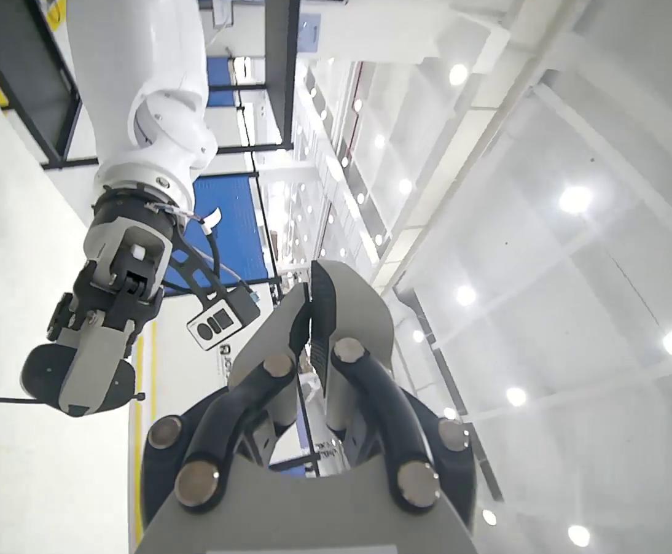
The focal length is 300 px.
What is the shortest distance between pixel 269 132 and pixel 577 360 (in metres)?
3.735

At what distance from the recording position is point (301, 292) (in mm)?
115

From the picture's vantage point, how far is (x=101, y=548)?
464 millimetres

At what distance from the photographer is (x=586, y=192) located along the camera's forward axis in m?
2.134

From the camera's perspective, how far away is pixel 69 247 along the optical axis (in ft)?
1.471

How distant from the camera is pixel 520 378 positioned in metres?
2.788

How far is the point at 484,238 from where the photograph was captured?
294.3 centimetres

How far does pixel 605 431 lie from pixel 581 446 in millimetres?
265

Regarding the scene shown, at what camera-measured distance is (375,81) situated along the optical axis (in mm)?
3597

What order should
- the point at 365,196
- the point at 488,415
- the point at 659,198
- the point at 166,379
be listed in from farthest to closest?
the point at 365,196
the point at 488,415
the point at 659,198
the point at 166,379

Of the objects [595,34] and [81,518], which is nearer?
[81,518]

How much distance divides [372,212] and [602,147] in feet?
8.301

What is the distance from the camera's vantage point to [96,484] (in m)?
0.484

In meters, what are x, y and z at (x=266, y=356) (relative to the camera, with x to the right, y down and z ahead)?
(-0.021, 0.024, 0.092)

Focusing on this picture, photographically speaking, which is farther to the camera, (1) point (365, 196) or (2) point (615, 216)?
(1) point (365, 196)

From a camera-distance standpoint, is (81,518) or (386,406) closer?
(386,406)

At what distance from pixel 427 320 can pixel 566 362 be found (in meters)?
1.581

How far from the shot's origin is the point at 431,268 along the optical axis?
3595 millimetres

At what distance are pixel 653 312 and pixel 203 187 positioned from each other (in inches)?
115.18

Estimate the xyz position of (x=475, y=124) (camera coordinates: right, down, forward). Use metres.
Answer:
(1.276, -1.393, 2.667)

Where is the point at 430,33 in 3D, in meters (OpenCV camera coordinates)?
(0.761, -1.940, 2.240)

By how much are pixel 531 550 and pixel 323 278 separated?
4146mm

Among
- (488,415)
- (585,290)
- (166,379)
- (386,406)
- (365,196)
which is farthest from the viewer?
(365,196)
